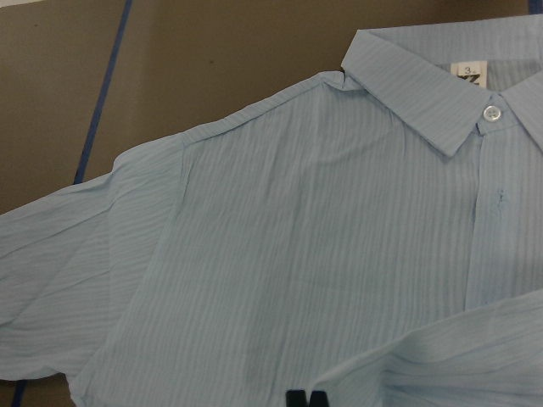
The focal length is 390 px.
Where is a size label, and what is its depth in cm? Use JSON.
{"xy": [472, 71], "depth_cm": 30.1}
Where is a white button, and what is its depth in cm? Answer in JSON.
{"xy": [493, 114], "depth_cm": 28.5}
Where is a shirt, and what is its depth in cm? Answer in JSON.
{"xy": [336, 237], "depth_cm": 29.1}
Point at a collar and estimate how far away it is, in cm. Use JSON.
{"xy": [391, 61], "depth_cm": 31.8}
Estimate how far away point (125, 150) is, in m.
0.374
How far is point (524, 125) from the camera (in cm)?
27.7
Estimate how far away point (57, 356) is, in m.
0.323
